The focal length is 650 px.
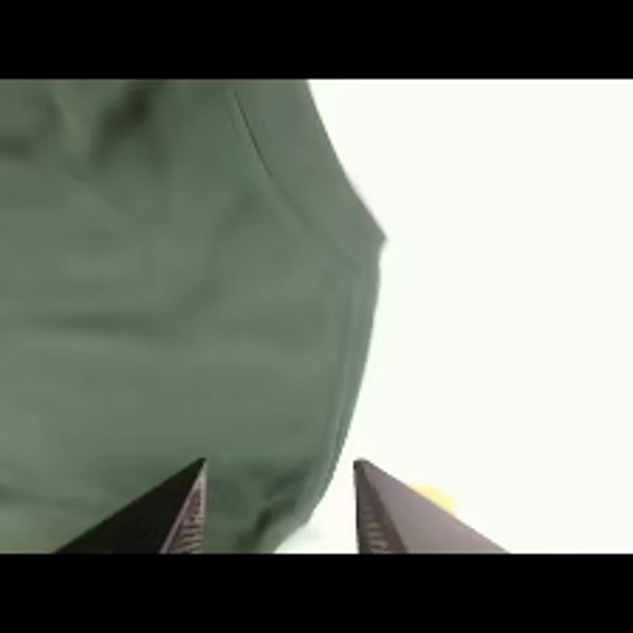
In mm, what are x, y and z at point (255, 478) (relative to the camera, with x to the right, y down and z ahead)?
(-10, 66, 340)

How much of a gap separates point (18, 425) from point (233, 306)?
0.460ft

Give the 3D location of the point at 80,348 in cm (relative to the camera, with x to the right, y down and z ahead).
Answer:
(-9.1, -0.2, 30.5)

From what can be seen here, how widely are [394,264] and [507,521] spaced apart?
0.521 feet

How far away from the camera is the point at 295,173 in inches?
9.01

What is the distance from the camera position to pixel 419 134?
0.690ft

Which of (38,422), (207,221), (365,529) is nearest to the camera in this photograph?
(365,529)

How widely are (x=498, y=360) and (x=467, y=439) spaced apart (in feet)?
0.16

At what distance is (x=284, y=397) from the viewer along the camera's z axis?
29.9 cm

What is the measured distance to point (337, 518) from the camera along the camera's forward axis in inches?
14.06

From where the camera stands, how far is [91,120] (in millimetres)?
227

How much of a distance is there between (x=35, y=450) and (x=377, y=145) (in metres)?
0.23

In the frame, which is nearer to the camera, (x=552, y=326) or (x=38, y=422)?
(x=552, y=326)

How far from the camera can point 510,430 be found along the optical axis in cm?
28.6

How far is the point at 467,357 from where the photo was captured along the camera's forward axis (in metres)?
0.27

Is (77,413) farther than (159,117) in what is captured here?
Yes

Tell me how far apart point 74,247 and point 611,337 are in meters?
0.21

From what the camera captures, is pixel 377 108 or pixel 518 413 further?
pixel 518 413

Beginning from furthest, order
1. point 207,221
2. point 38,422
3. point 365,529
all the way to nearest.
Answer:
point 38,422, point 207,221, point 365,529

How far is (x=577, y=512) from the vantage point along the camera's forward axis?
0.31 metres

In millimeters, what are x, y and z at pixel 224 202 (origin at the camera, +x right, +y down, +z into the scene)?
(-19, -56, 241)

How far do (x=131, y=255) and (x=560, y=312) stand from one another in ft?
0.56

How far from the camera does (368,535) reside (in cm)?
17.9
